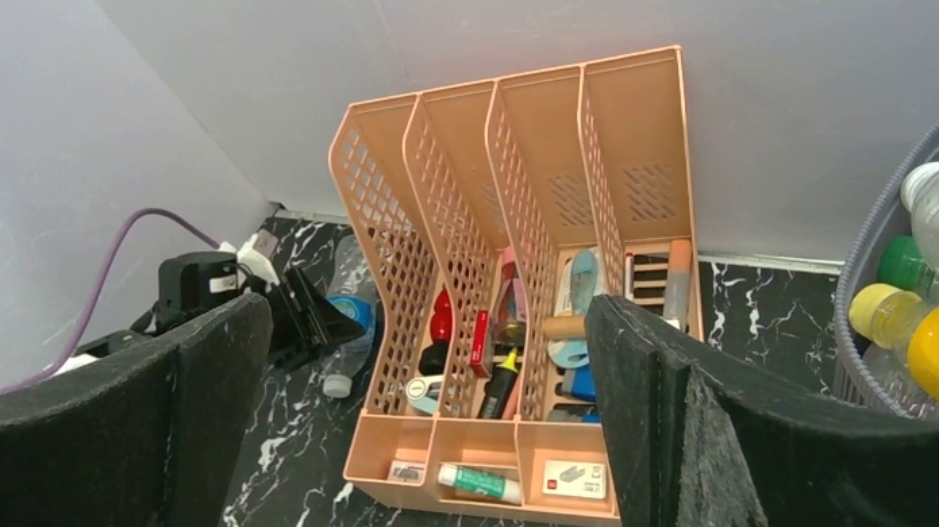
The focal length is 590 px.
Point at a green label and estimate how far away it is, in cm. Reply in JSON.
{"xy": [480, 481], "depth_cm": 54.0}
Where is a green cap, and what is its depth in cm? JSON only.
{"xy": [901, 272], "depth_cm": 29.2}
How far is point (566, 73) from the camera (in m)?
0.520
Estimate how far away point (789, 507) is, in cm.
6.2
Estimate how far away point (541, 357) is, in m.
0.620
